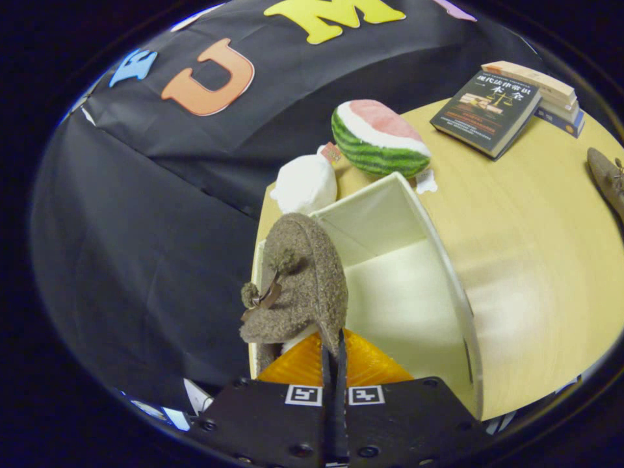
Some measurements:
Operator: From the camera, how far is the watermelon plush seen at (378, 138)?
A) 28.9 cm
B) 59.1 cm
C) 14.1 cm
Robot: A)
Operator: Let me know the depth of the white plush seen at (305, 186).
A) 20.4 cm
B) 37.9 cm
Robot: B)
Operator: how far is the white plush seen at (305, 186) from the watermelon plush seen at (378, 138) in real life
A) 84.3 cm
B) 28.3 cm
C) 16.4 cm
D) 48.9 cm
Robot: C)
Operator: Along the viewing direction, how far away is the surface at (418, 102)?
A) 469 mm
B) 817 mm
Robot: A)
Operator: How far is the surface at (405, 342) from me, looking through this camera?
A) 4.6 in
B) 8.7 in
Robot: B)
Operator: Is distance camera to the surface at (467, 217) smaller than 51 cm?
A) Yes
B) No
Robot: A)
